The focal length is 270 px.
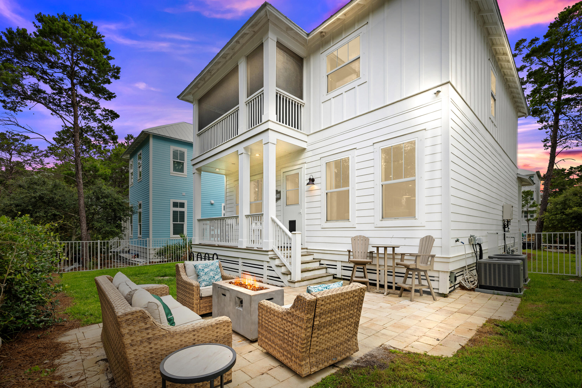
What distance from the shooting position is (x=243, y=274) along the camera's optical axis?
412cm

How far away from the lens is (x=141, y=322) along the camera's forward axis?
2008mm

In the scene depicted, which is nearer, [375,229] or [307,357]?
[307,357]

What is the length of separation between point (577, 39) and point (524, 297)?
1541cm

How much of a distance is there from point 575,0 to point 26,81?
24970mm

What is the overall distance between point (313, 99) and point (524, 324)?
6.93 m

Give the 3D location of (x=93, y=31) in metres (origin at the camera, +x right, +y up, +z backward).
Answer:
(-8.93, 7.34, -12.11)

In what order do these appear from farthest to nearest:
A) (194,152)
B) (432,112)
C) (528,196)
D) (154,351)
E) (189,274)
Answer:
(528,196)
(194,152)
(432,112)
(189,274)
(154,351)

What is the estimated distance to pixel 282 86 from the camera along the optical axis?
25.8ft

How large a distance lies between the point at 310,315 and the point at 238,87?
8.04m

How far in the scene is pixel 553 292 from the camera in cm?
560

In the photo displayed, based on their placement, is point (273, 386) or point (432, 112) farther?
point (432, 112)

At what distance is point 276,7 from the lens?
699cm

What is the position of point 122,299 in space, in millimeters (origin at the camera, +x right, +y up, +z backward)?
(-1463, -918, -2334)

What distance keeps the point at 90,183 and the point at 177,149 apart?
29.4 ft

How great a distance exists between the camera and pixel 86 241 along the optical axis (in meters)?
10.7

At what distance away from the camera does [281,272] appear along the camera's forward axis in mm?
6570

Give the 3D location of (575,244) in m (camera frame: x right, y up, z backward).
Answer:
(7.80, -1.38, -7.34)

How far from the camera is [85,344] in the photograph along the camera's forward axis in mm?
3244

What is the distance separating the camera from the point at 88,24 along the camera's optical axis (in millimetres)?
12031

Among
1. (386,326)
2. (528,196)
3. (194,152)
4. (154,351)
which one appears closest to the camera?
(154,351)

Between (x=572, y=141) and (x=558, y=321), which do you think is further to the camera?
(x=572, y=141)

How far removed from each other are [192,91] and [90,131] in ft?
22.0
